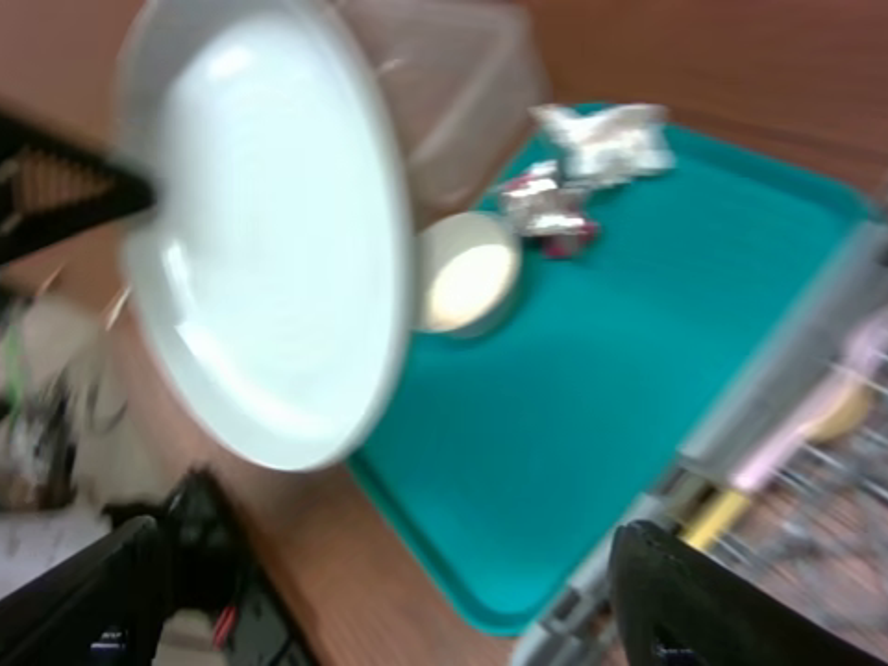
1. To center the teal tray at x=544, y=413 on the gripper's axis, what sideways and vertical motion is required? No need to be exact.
Right by 12cm, down by 19cm
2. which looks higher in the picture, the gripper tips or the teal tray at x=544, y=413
The teal tray at x=544, y=413
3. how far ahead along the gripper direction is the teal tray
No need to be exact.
34cm
